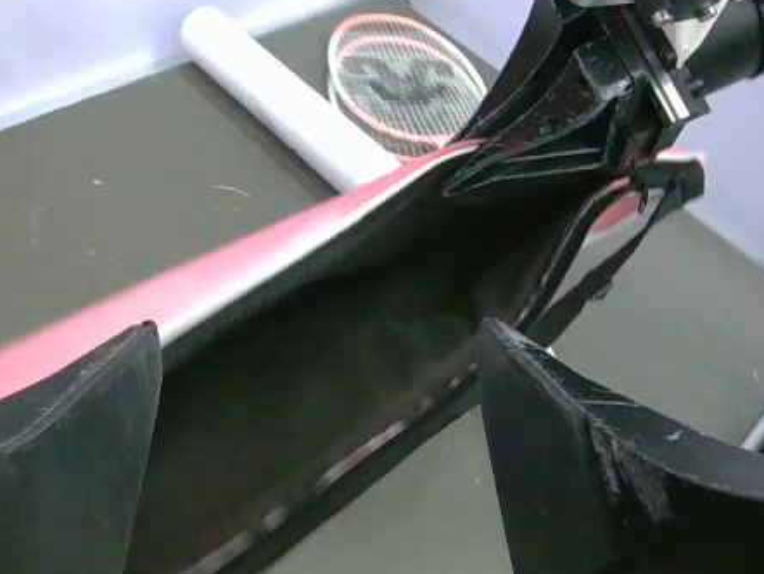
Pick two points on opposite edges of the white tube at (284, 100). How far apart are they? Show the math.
True span ≈ 6.2 cm
Edges: (265, 124), (302, 80)
Apparent span = √((302 − 265)² + (124 − 80)²) = 57 px
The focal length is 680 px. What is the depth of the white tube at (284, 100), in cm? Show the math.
Distance from the camera = focal length × true span ÷ apparent span = 680 × 6.2 ÷ 57 = 74.0 cm
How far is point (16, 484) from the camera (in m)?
0.081
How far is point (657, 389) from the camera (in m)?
0.635
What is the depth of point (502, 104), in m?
0.296
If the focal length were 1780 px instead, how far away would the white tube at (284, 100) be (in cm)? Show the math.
Distance from the camera = focal length × true span ÷ apparent span = 1780 × 6.2 ÷ 57 = 193.6 cm
